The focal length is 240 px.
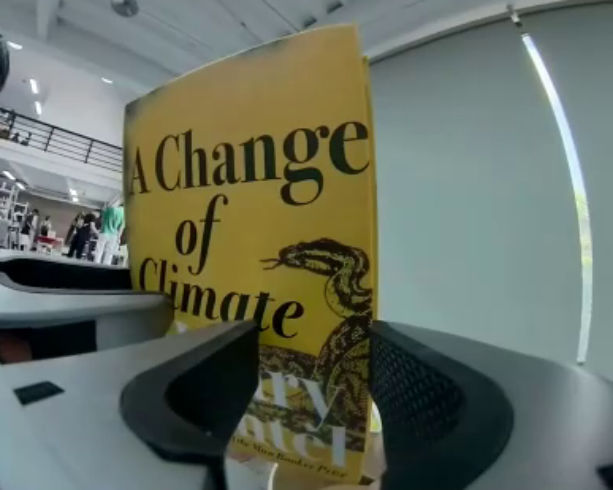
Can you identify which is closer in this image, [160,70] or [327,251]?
[327,251]

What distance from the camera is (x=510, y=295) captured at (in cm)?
83.6

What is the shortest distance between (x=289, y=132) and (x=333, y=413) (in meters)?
0.134

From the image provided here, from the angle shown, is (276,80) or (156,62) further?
(156,62)

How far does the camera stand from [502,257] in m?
0.868

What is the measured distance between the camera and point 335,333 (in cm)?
10.2

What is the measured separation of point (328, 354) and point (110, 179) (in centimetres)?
800.6

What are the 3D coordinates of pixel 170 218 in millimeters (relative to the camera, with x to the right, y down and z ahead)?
(-72, -13, 116)

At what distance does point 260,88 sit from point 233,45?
2261 mm

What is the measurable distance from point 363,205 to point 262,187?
4.3 centimetres

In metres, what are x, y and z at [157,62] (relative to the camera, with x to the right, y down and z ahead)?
(-1.507, -1.741, 1.707)

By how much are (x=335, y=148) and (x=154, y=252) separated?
113 millimetres

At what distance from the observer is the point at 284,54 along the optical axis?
86 millimetres

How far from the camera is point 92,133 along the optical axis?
183.46 inches

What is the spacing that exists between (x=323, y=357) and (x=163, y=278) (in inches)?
3.73

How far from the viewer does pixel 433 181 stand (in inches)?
42.80

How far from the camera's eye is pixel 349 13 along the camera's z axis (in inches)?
44.45

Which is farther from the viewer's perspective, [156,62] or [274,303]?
[156,62]

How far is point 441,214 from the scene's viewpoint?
1060 millimetres

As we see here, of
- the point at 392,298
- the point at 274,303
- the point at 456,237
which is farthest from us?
the point at 392,298

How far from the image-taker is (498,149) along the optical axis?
873mm

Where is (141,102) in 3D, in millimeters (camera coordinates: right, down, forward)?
(-100, -82, 110)

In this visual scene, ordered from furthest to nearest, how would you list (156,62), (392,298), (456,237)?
(156,62) → (392,298) → (456,237)
